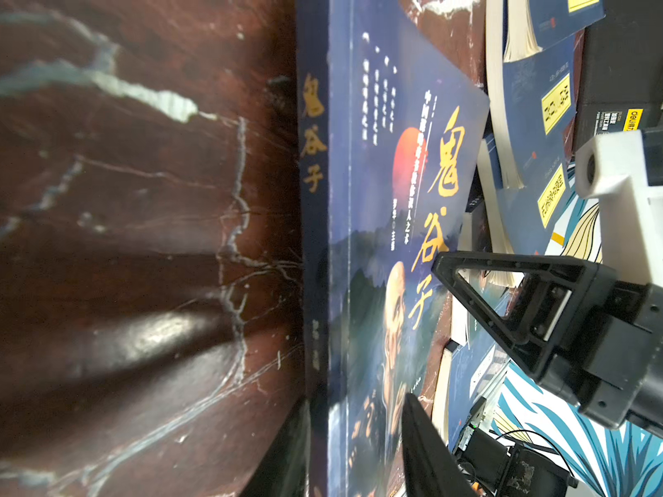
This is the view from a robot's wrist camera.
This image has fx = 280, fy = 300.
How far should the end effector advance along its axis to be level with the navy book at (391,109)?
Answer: About 52 millimetres along the axis.
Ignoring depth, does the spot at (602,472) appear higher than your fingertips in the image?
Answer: No.
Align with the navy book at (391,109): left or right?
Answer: My answer: right.
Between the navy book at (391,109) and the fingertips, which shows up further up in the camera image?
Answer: In the camera image, the navy book at (391,109) appears further up.
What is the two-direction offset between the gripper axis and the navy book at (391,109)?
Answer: Go 13 millimetres to the right and 84 millimetres up.
